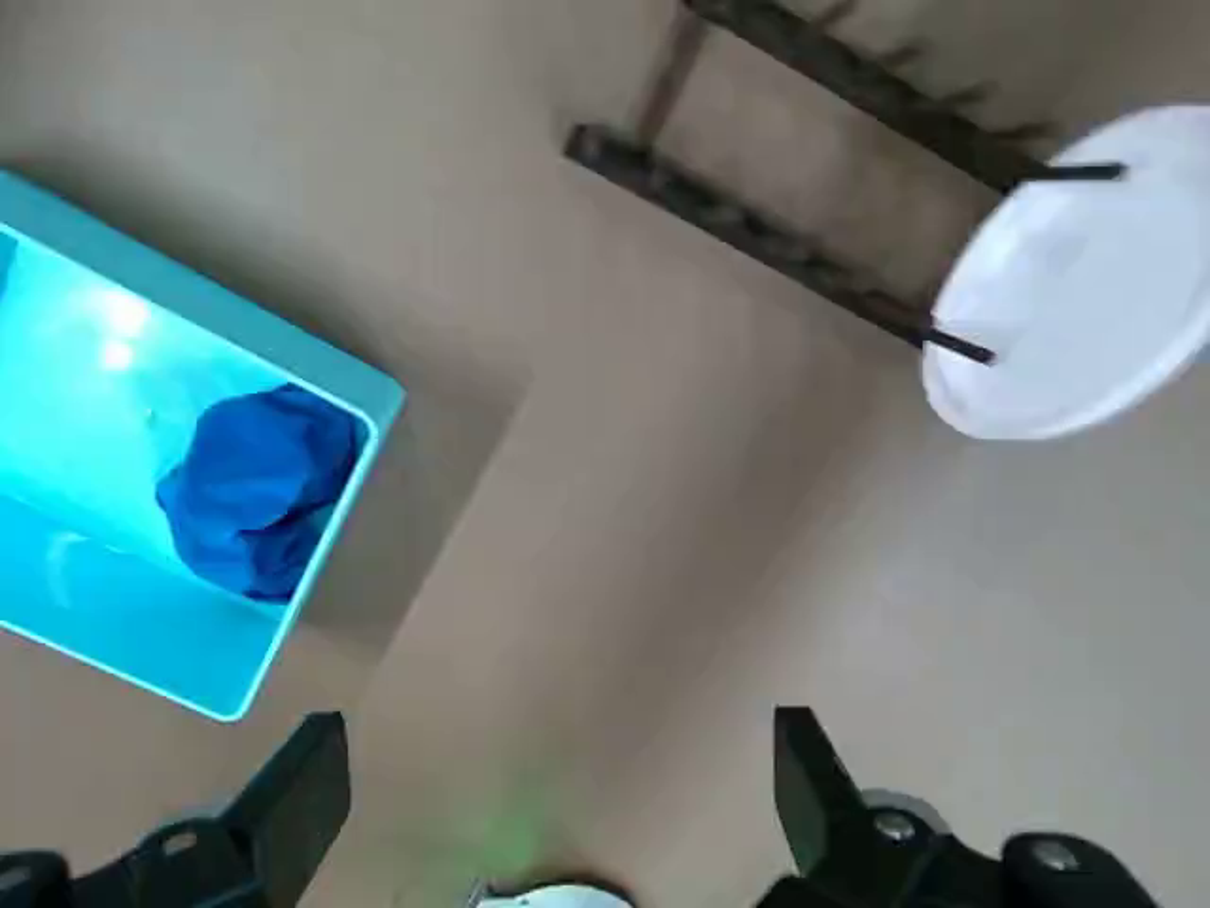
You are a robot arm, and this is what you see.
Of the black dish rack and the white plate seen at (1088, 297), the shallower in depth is the white plate.
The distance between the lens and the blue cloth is 45.6 centimeters.
